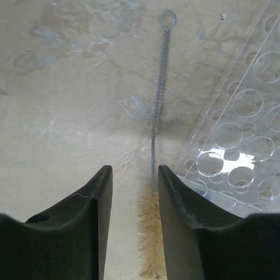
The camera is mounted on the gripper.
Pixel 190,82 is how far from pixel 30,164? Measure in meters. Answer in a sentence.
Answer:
A straight line from pixel 30,164 to pixel 190,82 would be 0.134 m long.
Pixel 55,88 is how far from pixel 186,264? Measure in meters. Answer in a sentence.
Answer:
A straight line from pixel 186,264 to pixel 55,88 would be 0.138 m long.
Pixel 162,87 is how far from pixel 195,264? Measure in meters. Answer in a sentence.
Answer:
A straight line from pixel 195,264 to pixel 162,87 would be 0.116 m long.
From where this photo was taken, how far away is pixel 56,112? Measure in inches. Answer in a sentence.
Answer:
Pixel 56,112 has a depth from the camera of 6.8 in.
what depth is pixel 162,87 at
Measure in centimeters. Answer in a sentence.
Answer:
The camera sees pixel 162,87 at a depth of 15.9 cm.
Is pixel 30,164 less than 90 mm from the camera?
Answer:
No
